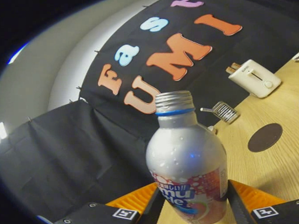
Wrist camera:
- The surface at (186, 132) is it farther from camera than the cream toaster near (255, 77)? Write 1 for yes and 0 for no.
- 0
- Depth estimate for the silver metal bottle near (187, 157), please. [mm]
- I'd say 86 millimetres.
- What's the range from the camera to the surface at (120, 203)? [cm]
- Its depth is about 9.1 centimetres.
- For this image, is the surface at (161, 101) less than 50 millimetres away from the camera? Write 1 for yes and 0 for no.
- 0
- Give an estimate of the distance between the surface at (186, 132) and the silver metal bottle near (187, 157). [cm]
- Roughly 2.0 centimetres in a straight line.
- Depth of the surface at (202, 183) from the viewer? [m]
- Approximately 0.084 metres.
